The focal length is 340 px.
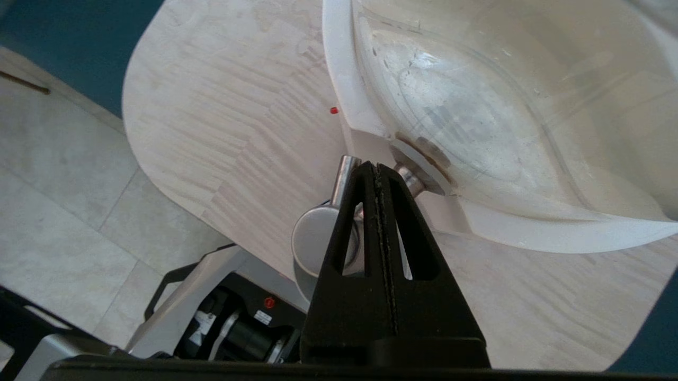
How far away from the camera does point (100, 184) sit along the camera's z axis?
1.250 meters

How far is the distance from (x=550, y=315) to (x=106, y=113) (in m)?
1.483

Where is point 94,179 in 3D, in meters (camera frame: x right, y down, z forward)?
(-0.907, -0.048, 1.255)

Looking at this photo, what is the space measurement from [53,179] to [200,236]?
632 millimetres

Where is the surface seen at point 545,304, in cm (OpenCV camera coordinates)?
(22.0, 11.9, 36.0)

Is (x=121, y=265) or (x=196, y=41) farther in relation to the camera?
(x=121, y=265)

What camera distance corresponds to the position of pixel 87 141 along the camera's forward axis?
126.8 cm

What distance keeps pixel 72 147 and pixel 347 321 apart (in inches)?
62.06

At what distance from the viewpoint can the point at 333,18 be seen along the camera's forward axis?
0.149m

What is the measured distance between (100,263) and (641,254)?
148.5cm

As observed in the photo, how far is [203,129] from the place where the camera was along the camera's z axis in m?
0.404

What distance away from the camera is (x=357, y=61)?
145 mm

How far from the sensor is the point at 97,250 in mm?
1236

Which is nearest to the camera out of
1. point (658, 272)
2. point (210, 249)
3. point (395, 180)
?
point (395, 180)

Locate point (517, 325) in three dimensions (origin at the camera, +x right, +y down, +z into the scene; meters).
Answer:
(0.190, 0.141, 0.361)

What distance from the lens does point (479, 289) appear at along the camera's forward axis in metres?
0.366

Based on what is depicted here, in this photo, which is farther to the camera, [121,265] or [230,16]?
[121,265]

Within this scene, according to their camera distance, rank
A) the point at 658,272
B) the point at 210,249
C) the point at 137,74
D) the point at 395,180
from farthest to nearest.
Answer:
1. the point at 210,249
2. the point at 137,74
3. the point at 658,272
4. the point at 395,180

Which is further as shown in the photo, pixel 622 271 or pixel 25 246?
pixel 25 246

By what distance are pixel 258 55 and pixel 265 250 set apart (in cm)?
23.0

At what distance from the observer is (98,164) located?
49.46 inches

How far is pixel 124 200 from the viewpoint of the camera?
1.234 meters

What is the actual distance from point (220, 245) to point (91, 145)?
0.631 metres
